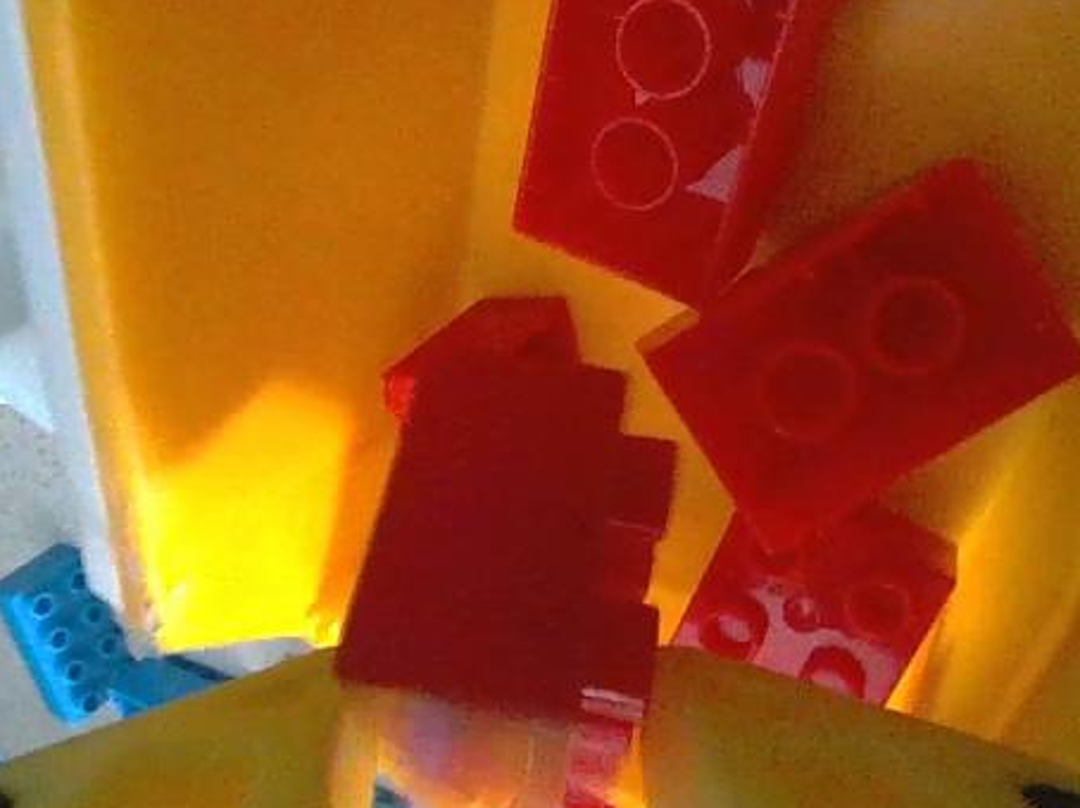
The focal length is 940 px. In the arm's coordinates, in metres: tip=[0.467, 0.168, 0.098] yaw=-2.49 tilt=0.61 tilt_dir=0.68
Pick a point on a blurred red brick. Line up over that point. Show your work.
Blurred red brick: at (503, 528)
Where the gripper would land: (507, 692)
Offset right in the image ≈ -0.003 m
Offset up in the image ≈ 0.016 m
Image right, in the arm's axes = (cos(yaw), sin(yaw)) = (cos(-2.49), sin(-2.49)) = (-0.795, -0.606)
Image up, in the arm's axes = (-sin(yaw), cos(yaw)) = (0.606, -0.795)
Move = offset right * image right + offset up * image up = -0.003 * (-0.795, -0.606) + 0.016 * (0.606, -0.795) = (0.012, -0.011) m
New position = tip + move = (0.467, 0.168) + (0.012, -0.011) = (0.479, 0.157) m
Distance to move = sqrt(0.012^2 + (-0.011)^2) = 0.016 m
Lined up already (within 0.02 m)? 0.016 < 0.02, so yes
